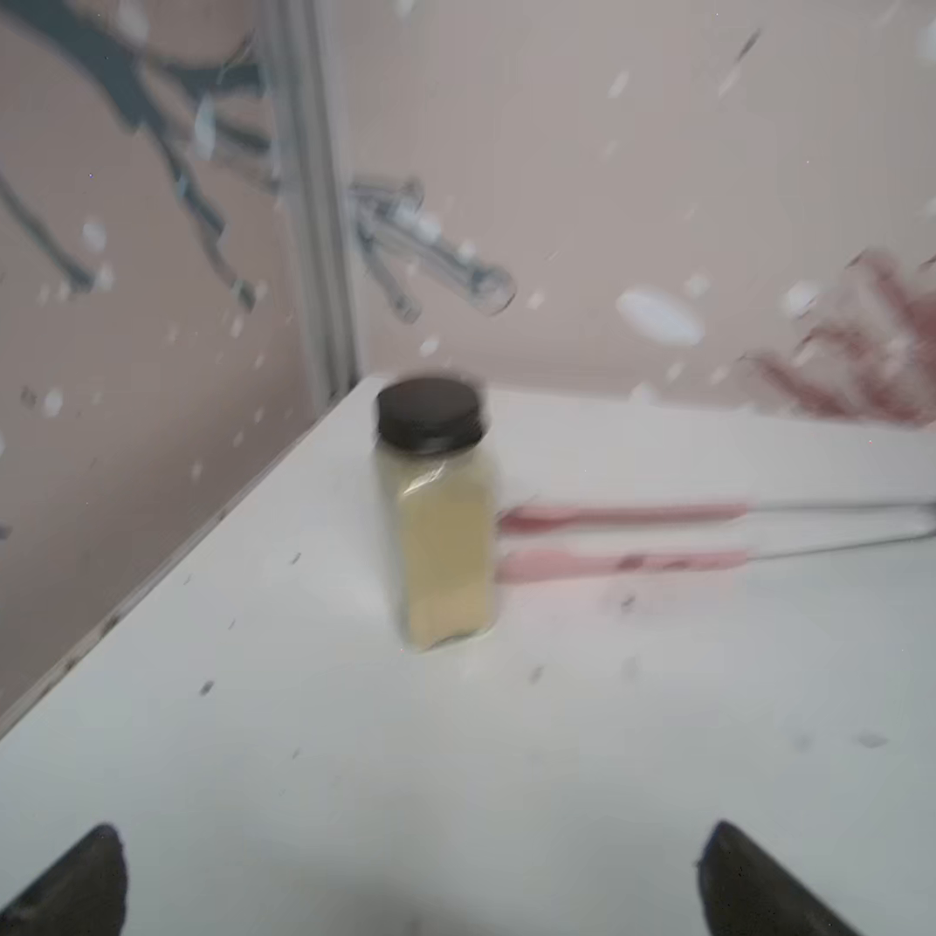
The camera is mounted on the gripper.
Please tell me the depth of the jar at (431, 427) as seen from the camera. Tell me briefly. Maybe 0.22 meters.
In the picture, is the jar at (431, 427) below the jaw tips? No.
